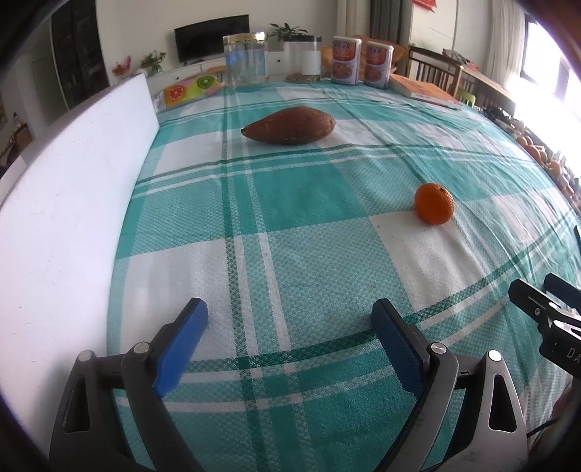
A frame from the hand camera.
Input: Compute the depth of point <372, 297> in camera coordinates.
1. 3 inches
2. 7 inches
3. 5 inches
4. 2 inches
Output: 3
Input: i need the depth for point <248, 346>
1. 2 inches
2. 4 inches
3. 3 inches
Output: 2
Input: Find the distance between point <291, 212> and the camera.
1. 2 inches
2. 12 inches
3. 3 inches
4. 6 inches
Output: 4
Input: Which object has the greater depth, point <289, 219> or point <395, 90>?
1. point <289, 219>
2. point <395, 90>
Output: 2
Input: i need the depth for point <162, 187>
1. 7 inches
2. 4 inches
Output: 1
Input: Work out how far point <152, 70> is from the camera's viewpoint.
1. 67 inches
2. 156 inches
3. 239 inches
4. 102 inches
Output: 1
